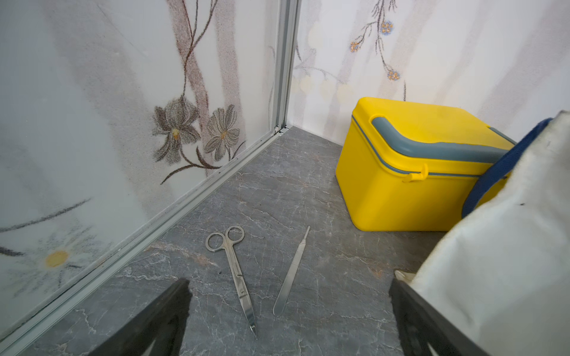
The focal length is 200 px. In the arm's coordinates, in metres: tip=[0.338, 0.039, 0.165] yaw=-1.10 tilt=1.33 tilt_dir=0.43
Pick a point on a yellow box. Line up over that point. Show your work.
Yellow box: pixel (410, 172)
Going straight down, the gripper lands: below the picture
Gap right in the picture ~ 0.145 m
Gap up in the picture ~ 0.138 m
Picture right, in the arm's axes = (cos(yaw), sin(yaw)) = (cos(-1.10), sin(-1.10)) = (0.454, -0.891)
Picture up, in the arm's axes = (-sin(yaw), cos(yaw)) = (0.891, 0.454)
Move = gap right * picture right + gap up * picture up = 0.145 * (0.454, -0.891) + 0.138 * (0.891, 0.454) = (0.189, -0.067) m
Goal = tip + move = (0.338, 0.039) + (0.189, -0.067) = (0.527, -0.028) m
Length of the move = sqrt(0.189**2 + (-0.067)**2) = 0.201 m
Lined up before moving (within 0.02 m)? 0.201 >= 0.02, so no
